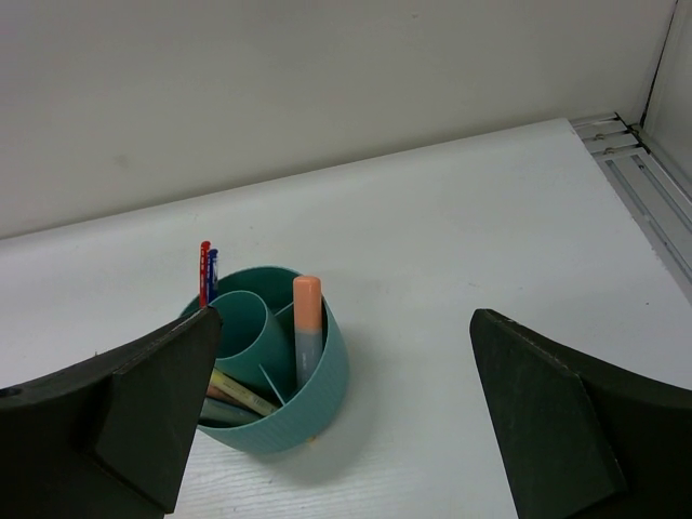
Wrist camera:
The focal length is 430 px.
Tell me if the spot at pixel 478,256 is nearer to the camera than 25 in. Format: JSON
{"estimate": true}
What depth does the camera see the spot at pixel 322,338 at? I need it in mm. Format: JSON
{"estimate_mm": 358}
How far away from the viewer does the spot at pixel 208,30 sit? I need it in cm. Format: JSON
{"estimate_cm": 46.6}
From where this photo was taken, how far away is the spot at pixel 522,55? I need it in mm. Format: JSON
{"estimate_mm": 501}
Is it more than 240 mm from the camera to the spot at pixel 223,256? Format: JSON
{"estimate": true}
